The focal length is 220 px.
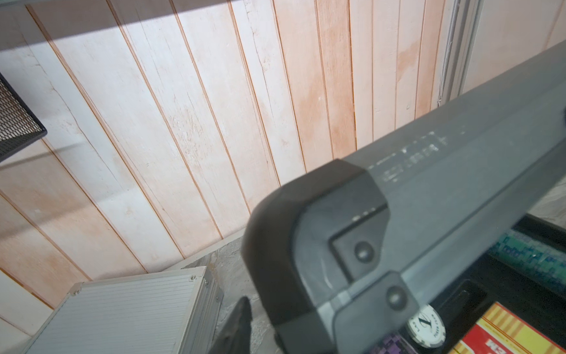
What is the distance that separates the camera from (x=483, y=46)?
1.536 ft

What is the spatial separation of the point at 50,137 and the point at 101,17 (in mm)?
147

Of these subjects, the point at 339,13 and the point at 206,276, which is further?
the point at 339,13

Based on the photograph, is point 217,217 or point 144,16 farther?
point 217,217

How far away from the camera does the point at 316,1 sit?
13.93 inches

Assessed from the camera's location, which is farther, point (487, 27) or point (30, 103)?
point (487, 27)

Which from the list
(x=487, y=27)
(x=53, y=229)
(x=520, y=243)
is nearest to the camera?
(x=520, y=243)

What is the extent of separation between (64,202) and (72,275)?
0.12 metres

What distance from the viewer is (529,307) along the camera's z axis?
0.21m

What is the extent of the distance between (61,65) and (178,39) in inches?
5.15

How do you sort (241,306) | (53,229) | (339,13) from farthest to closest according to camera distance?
(339,13) > (53,229) > (241,306)

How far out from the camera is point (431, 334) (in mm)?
210

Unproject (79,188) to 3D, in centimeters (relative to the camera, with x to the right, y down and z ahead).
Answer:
(-28.0, 1.4, 30.4)

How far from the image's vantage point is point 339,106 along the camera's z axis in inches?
17.49

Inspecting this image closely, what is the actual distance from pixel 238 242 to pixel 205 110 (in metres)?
0.22

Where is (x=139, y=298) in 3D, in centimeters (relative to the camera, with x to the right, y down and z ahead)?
(-18.0, 14.3, 27.4)

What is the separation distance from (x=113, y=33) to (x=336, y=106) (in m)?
0.36

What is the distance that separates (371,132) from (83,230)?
22.01 inches

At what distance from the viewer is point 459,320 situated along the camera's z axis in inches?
8.66

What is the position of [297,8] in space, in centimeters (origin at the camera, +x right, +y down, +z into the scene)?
(2.4, -24.7, 34.6)

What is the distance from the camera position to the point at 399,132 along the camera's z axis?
0.10m

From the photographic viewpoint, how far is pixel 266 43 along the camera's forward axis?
344 millimetres

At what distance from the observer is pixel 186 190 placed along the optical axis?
374 millimetres
